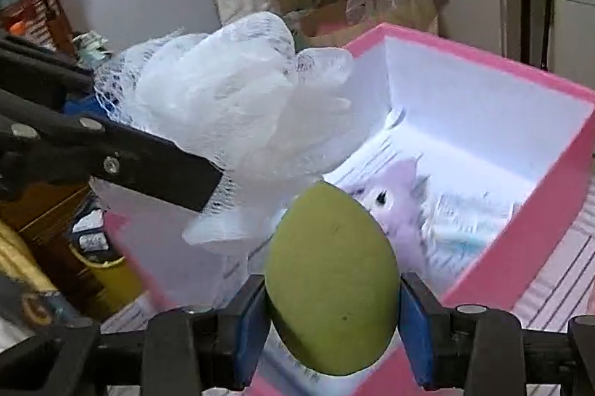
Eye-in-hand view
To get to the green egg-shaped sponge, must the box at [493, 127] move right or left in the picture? Left.
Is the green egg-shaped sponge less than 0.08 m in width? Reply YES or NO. YES.
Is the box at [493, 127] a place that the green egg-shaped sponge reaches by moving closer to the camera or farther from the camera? Farther.
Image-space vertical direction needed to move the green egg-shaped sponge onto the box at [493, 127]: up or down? Up.
